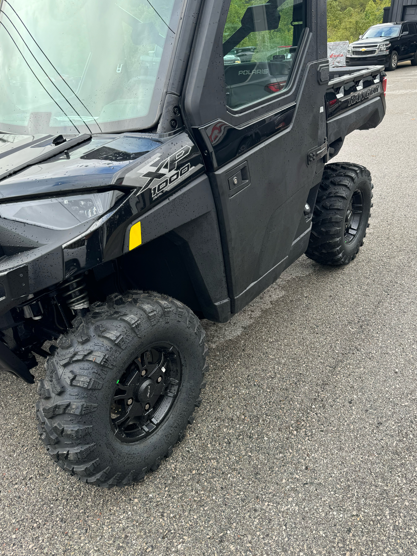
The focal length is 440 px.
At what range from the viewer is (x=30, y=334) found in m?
2.14

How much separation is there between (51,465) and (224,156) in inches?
68.1

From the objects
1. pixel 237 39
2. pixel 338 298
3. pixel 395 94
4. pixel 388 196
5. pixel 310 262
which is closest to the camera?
pixel 237 39

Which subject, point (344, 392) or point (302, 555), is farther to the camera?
point (344, 392)

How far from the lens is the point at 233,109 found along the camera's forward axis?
2001 mm

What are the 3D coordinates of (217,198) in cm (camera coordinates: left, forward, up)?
(-4, 198, 36)

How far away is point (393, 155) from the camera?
6811mm

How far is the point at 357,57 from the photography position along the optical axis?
15.5 meters

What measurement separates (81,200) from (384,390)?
6.38 feet

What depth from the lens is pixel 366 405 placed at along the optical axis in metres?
2.38

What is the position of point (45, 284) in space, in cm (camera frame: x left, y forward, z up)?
(55, 149, -2)

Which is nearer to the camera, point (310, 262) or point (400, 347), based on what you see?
point (400, 347)

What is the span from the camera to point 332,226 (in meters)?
3.37

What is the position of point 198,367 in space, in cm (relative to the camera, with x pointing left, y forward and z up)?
(5, 216, -44)

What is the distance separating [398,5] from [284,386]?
83.7 ft

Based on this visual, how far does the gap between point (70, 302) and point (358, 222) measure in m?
2.86

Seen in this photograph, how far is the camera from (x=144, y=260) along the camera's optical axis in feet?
7.30

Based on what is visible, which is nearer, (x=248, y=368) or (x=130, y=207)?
(x=130, y=207)

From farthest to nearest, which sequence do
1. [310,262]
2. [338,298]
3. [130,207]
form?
[310,262]
[338,298]
[130,207]

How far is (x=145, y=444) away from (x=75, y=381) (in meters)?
0.55

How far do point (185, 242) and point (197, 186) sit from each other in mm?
255

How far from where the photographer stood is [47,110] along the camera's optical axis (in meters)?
2.08

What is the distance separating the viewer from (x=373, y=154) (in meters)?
7.01
